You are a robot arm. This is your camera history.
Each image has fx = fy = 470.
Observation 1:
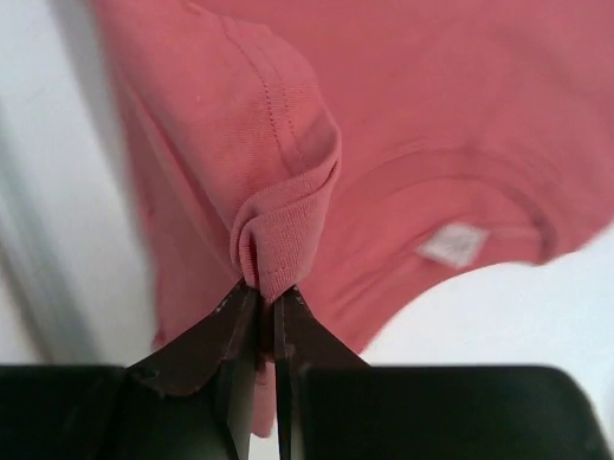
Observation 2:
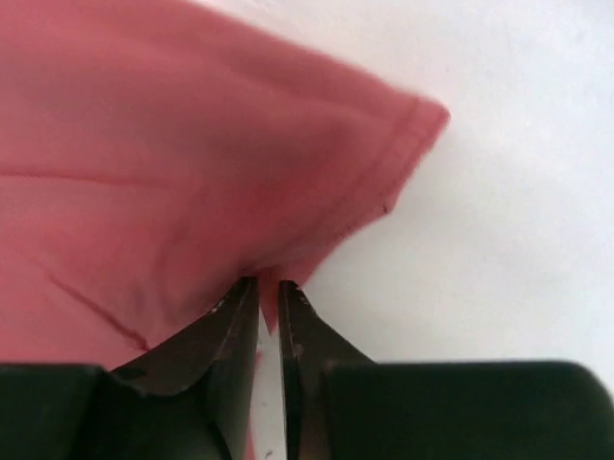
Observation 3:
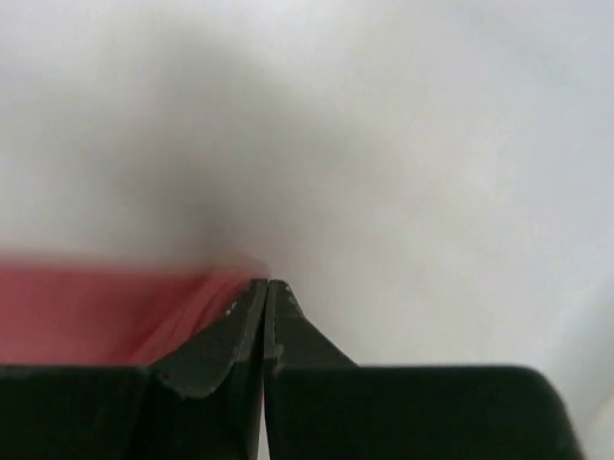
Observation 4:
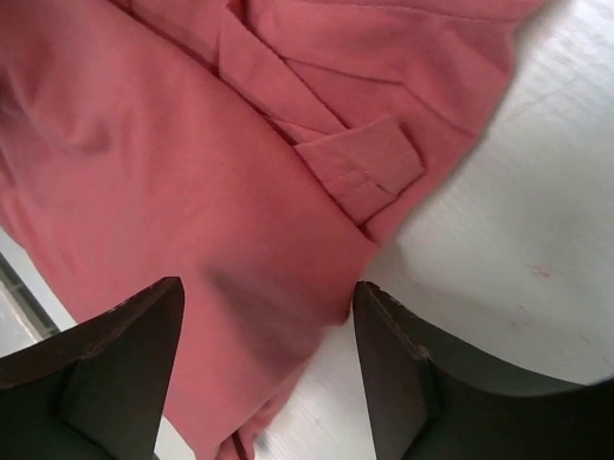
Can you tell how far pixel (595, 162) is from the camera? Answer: 12.7 centimeters
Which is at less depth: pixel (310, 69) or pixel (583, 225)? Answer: pixel (583, 225)
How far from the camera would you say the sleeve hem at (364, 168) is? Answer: 15.9 centimeters
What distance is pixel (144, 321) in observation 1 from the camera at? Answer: 26.6 centimeters
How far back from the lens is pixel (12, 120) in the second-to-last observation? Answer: 12.2 centimeters
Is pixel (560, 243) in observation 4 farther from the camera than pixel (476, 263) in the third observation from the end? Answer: no
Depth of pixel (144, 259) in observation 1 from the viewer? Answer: 26.4 centimeters
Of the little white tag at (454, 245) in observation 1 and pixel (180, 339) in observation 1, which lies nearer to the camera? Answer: pixel (180, 339) in observation 1
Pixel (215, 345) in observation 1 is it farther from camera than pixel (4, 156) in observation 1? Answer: no
